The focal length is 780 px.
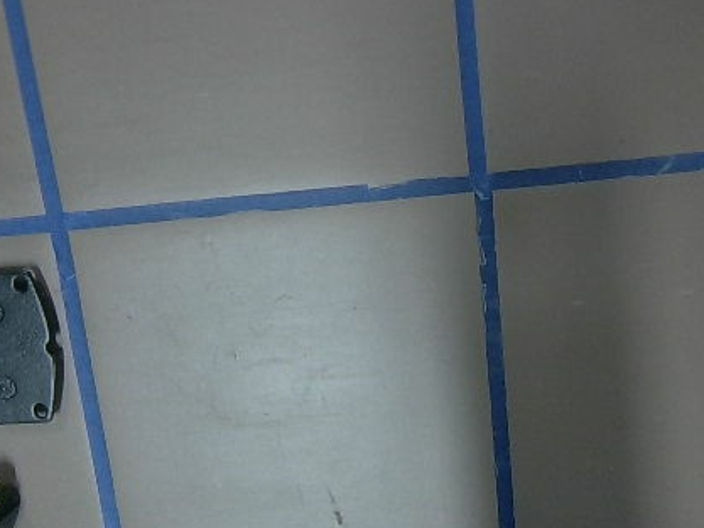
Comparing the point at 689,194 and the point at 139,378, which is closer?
the point at 689,194

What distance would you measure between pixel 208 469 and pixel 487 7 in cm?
31.1

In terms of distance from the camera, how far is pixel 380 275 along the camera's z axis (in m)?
0.45

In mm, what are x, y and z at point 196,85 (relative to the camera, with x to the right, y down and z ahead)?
(-84, -97, 442)

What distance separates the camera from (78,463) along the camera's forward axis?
48.0 cm

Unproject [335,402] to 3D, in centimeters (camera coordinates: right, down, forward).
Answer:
(-1.0, 8.2, 46.3)

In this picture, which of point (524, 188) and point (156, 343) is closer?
point (524, 188)

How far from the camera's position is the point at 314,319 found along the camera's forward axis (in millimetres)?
456

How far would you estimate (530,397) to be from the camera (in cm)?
45.3

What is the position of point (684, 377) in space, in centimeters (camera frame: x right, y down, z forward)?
(19.6, 6.6, 44.3)

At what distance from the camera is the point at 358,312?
454 mm

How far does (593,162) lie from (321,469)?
0.24 meters

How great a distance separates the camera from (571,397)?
0.45m

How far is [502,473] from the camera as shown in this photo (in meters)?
0.46

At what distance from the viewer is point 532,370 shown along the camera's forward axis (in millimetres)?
451

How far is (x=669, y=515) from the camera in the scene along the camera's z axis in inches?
17.97

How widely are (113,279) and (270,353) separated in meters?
0.10

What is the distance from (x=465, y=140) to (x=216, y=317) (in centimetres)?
17.5

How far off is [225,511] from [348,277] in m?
0.17

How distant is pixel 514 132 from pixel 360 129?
0.279 ft
